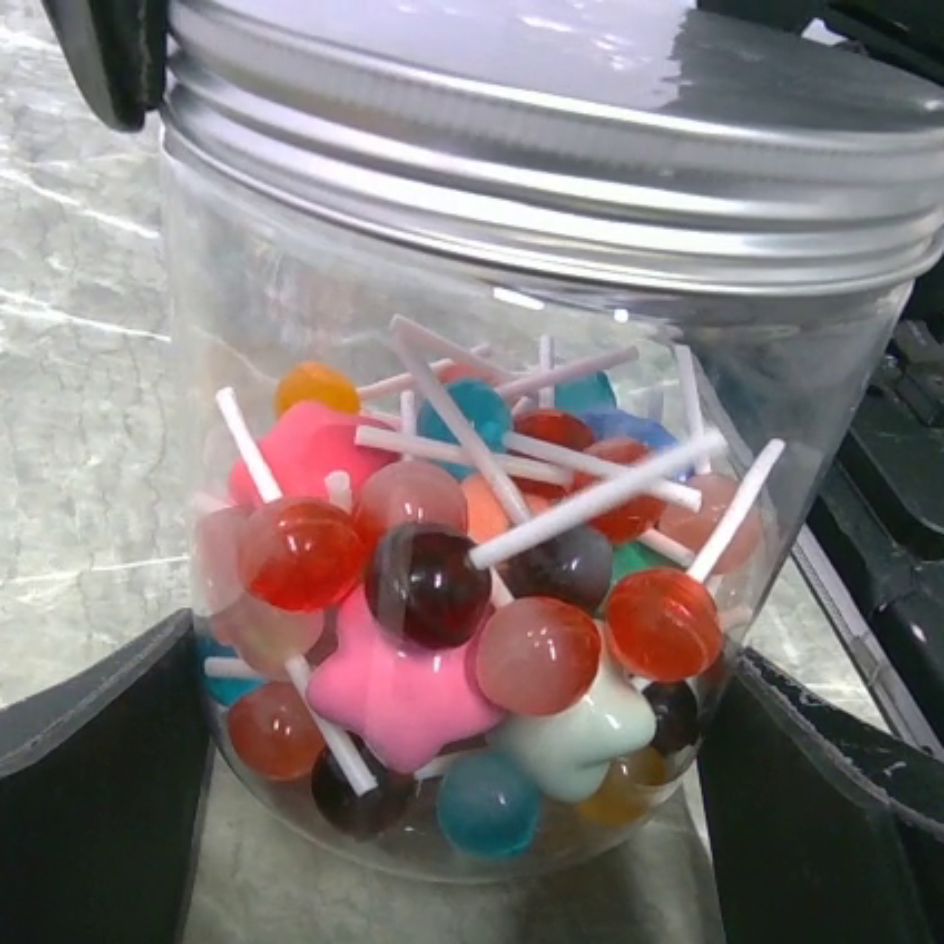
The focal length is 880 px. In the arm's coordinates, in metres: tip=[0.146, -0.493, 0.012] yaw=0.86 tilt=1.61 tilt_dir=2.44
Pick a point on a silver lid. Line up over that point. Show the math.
Silver lid: at (615, 143)
Where the gripper would land: (465, 643)
Error right in the picture ≈ 0.000 m
Error up in the picture ≈ -0.022 m (measured in the arm's xy plane; from this camera angle, the point appears above the landing spot)
Picture right, in the arm's axes = (cos(yaw), sin(yaw)) = (cos(0.86), sin(0.86)) = (0.652, 0.758)
Picture up, in the arm's axes = (-sin(yaw), cos(yaw)) = (-0.758, 0.652)
Move = error right · picture right + error up · picture up = 0.000 · (0.652, 0.758) + (-0.022) · (-0.758, 0.652) = (0.017, -0.014) m
Target = tip + move = (0.146, -0.493) + (0.017, -0.014) = (0.163, -0.507) m
Distance to move = √(0.017² + (-0.014)²) = 0.022 m
Lined up before moving (within 0.02 m)? 0.022 ≥ 0.02, so no
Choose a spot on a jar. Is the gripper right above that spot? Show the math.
Jar: at (539, 279)
Where the gripper would land: (465, 643)
Error right in the picture ≈ -0.003 m
Error up in the picture ≈ -0.024 m (measured in the arm's xy plane; from this camera angle, the point appears above the landing spot)
Picture right, in the arm's axes = (cos(yaw), sin(yaw)) = (cos(0.86), sin(0.86)) = (0.652, 0.758)
Picture up, in the arm's axes = (-sin(yaw), cos(yaw)) = (-0.758, 0.652)
Move = error right · picture right + error up · picture up = -0.003 · (0.652, 0.758) + (-0.024) · (-0.758, 0.652) = (0.016, -0.018) m
Target = tip + move = (0.146, -0.493) + (0.016, -0.018) = (0.162, -0.511) m
Distance to move = √(0.016² + (-0.018)²) = 0.024 m
Lined up (within 0.02 m)? 0.024 ≥ 0.02, so no
